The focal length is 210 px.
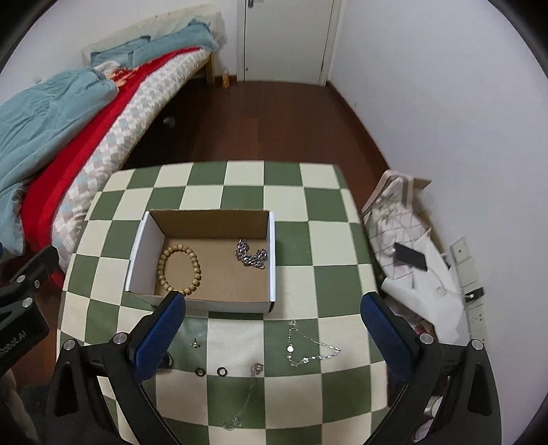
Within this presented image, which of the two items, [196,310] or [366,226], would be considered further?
[366,226]

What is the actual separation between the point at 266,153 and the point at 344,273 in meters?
0.95

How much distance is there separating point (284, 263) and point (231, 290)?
3.41 inches

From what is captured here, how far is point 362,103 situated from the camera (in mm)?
1222

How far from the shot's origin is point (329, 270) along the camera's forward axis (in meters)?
0.31

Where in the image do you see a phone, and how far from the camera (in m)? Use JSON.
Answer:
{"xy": [409, 257], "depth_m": 0.592}

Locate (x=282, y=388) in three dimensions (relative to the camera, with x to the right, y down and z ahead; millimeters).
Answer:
(13, 199, 217)

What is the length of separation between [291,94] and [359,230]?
5.760 feet

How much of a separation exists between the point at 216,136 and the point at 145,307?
115.6cm

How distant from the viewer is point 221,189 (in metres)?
0.38

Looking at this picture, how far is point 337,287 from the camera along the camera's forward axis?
0.969 feet

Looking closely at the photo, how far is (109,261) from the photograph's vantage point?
0.28 metres

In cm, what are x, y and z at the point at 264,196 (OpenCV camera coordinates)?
(-1.4, -6.3, 37.2)

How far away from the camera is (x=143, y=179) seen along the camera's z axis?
382 mm

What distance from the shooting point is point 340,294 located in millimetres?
289

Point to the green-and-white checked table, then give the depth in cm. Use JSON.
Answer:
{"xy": [325, 284], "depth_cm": 29.6}

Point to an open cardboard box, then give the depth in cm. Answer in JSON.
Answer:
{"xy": [147, 246], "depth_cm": 25.5}

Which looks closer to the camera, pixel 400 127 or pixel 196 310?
pixel 196 310

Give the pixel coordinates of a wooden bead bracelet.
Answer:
(179, 269)

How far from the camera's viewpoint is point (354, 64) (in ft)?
3.83

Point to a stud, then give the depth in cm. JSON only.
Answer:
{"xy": [195, 343], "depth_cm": 23.9}

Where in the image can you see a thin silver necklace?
(310, 347)

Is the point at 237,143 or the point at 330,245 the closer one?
the point at 330,245
